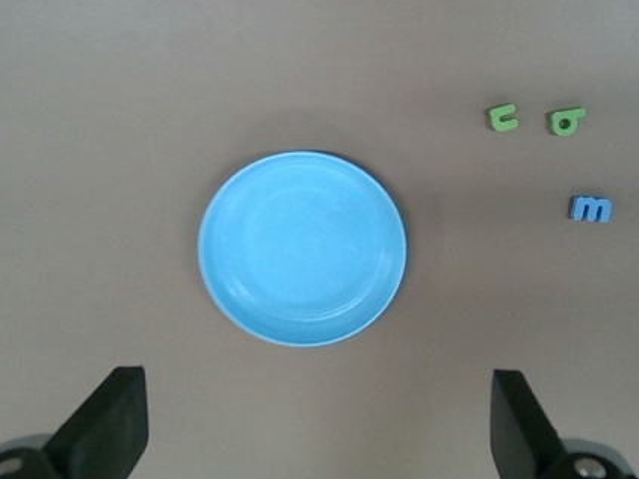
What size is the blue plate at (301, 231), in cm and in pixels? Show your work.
True size ≈ 20.0 cm
Edges: (198, 248), (405, 248)
Size in pixels = 405 − 198 = 207 px
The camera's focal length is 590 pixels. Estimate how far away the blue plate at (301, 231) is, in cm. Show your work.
Distance from the camera = focal length × true size ÷ size in pixels = 590 × 20.0 ÷ 207 = 57.0 cm
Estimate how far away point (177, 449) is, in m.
0.644
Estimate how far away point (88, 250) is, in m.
0.587
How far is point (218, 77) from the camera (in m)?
0.550
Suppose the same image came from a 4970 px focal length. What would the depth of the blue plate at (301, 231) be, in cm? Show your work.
Distance from the camera = focal length × true size ÷ size in pixels = 4970 × 20.0 ÷ 207 = 480.2 cm
